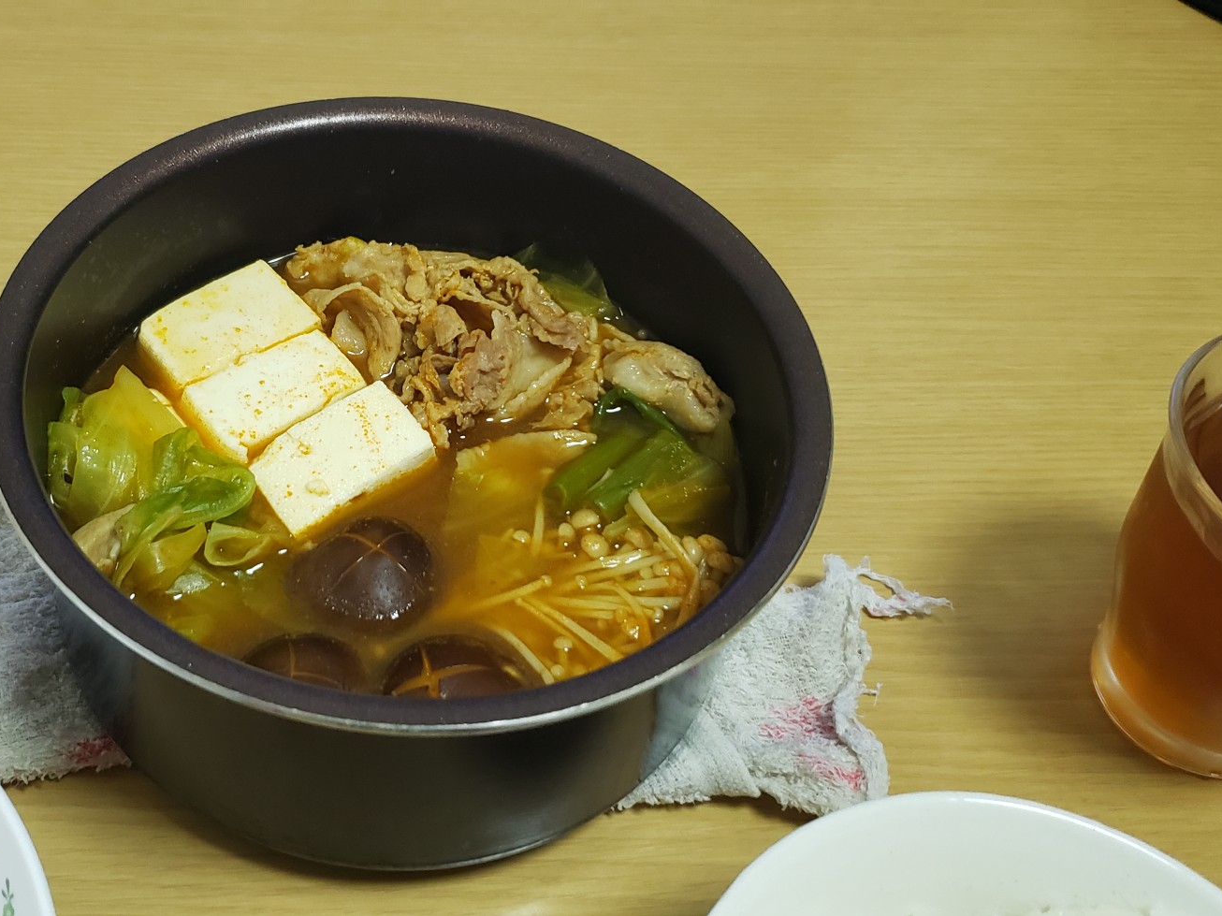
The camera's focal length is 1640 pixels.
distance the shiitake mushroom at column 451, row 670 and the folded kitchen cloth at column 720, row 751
0.066 m.
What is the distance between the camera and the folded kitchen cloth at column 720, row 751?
0.367 m.
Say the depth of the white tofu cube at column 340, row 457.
0.404 m.
